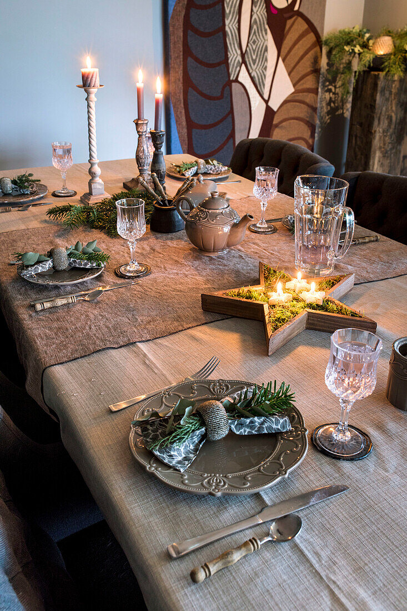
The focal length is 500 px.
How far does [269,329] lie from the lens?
95cm

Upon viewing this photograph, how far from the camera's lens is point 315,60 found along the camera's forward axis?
3947 millimetres

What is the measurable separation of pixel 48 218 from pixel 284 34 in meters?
2.91

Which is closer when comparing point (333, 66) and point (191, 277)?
point (191, 277)

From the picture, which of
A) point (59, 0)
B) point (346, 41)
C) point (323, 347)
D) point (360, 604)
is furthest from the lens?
point (346, 41)

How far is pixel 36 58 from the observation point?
293 cm

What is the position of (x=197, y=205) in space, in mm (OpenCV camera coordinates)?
(-18, -298, 1482)

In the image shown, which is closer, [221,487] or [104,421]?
[221,487]

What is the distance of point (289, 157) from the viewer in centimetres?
228

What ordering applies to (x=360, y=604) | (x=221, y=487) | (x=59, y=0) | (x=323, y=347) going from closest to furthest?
(x=360, y=604) < (x=221, y=487) < (x=323, y=347) < (x=59, y=0)

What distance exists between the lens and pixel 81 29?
118 inches

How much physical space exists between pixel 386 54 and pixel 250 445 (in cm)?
366

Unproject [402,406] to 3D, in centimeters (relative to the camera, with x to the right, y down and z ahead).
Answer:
(32, 16, 80)

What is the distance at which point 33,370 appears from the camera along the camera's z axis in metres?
0.94

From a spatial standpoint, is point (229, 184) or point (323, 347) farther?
point (229, 184)

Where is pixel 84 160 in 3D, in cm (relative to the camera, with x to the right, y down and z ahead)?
(-81, -98, 337)

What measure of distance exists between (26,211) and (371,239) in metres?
1.17

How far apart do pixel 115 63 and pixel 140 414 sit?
9.93 ft

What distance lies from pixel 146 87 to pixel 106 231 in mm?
2188

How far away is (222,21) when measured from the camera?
343cm

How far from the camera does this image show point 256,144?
99.1 inches

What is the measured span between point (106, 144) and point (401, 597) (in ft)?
10.8

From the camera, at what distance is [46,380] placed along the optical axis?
2.92 feet
